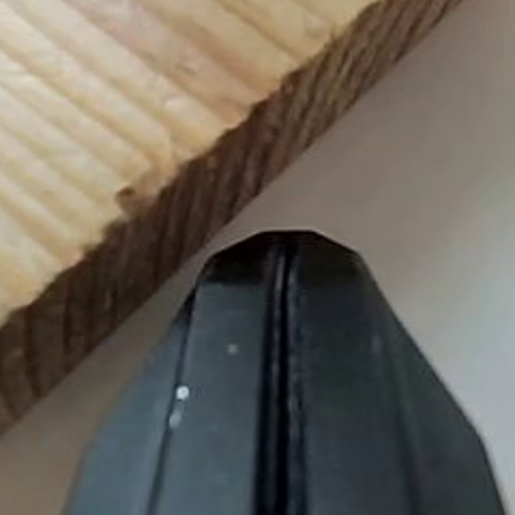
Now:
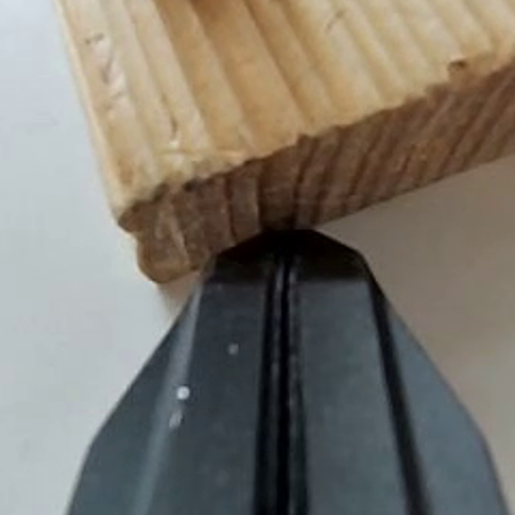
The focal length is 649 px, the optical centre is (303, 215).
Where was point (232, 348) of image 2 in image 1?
on the gripper
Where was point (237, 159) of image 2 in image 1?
moved
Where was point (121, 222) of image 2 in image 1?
moved
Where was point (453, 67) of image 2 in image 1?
moved
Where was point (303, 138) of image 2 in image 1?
moved
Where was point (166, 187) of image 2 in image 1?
moved
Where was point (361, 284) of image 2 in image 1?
on the gripper
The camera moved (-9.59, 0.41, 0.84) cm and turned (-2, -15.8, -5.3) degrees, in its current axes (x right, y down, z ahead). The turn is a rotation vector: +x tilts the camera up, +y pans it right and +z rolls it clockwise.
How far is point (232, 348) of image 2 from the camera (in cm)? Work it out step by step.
Match in image 1: it moves with the camera, so can't triangulate
Depth by eye ≈ 7.3 cm
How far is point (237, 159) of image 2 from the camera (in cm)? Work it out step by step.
Match in image 1: it moved, so can't triangulate
Depth by eye ≈ 7.3 cm
